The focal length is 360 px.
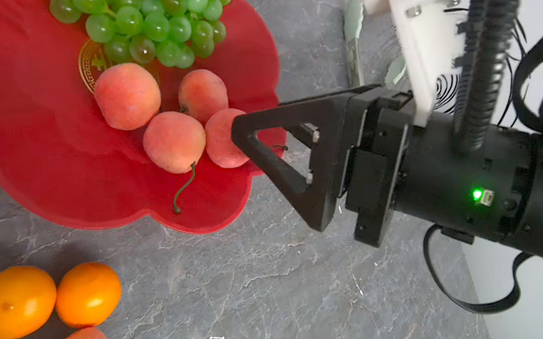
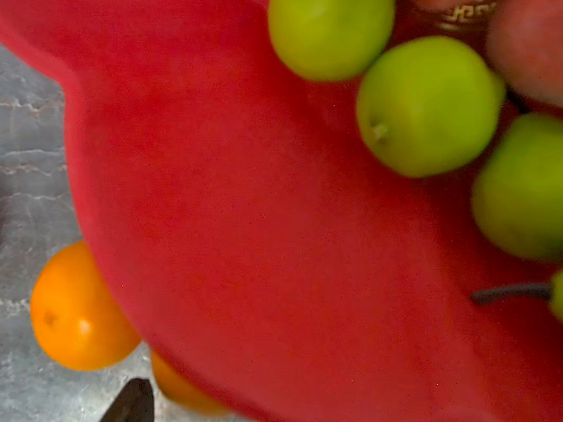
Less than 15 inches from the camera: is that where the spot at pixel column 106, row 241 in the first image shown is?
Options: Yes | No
Yes
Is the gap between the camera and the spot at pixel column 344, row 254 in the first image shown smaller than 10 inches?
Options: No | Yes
No
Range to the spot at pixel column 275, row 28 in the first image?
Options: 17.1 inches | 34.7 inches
17.1 inches
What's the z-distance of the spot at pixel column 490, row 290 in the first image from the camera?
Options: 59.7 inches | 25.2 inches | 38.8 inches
25.2 inches
